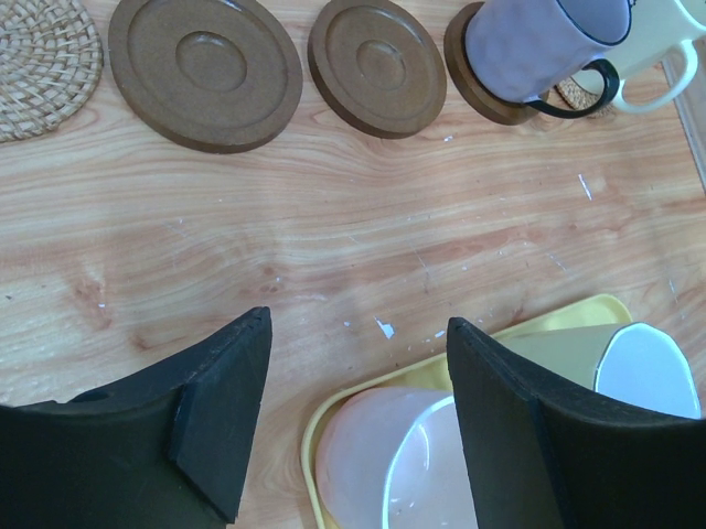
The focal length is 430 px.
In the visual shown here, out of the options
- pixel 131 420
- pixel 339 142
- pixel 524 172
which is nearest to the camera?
pixel 131 420

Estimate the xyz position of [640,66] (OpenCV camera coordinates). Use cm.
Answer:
(24.8, -17.9, 37.6)

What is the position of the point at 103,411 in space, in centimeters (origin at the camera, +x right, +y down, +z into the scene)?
(-3.5, 2.0, 5.8)

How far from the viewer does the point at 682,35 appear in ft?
1.120

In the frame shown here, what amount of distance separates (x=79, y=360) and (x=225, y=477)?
0.146 meters

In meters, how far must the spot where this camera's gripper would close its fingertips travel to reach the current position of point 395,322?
0.139

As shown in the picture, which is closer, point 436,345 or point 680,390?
point 680,390

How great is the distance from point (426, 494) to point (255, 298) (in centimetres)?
15.4

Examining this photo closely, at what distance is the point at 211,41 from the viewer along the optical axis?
0.849ft

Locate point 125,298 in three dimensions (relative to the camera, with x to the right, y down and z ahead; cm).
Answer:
(-12.1, 1.5, 22.0)

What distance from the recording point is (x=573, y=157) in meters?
0.399

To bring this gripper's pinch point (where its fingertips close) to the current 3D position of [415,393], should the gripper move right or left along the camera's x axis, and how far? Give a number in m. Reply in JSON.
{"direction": "right", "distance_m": 0.028}

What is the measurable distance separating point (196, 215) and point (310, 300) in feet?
0.268

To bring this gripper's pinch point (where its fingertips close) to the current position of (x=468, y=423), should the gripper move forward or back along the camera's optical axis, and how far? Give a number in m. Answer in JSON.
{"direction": "back", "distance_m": 0.031}

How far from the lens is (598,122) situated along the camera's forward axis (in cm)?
42.6

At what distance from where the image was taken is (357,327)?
273 millimetres

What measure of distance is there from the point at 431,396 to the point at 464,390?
0.078 meters

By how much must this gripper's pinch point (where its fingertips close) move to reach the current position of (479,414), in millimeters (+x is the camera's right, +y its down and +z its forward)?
(31, 18, -42)

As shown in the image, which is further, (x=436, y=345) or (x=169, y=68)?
(x=436, y=345)

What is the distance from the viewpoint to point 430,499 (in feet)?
0.824

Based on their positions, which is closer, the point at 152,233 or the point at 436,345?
the point at 152,233

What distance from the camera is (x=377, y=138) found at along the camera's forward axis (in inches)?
12.08

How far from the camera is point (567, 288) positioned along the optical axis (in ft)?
1.188

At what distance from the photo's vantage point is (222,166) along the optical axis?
25.4 centimetres

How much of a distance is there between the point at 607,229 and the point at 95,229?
410 millimetres

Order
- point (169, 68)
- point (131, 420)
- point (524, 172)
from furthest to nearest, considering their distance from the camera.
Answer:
point (524, 172), point (169, 68), point (131, 420)

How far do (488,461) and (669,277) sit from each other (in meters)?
0.435
